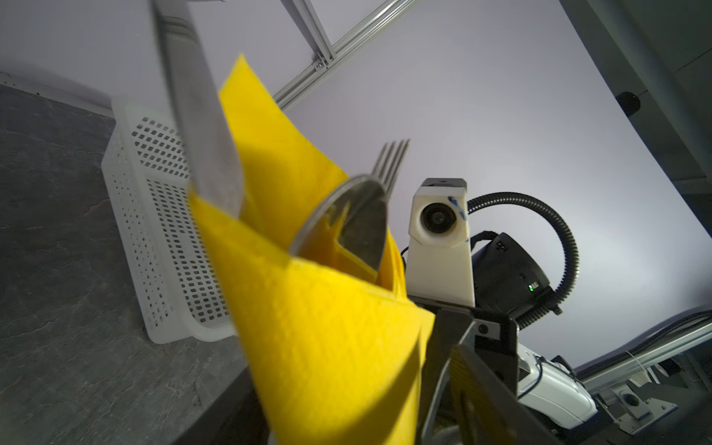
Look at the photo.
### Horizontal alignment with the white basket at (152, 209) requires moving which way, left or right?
left

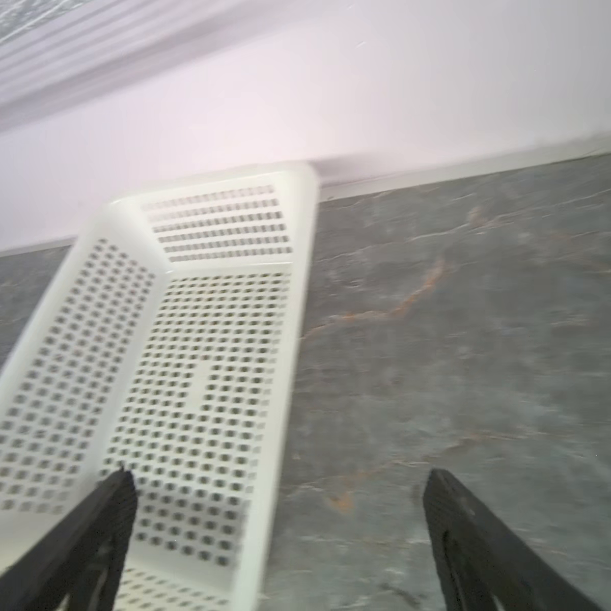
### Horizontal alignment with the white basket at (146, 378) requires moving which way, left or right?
left

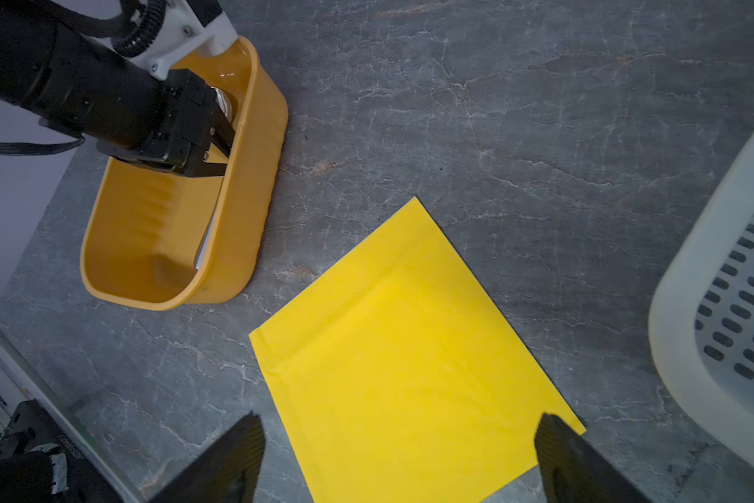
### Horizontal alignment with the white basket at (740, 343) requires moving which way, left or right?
right

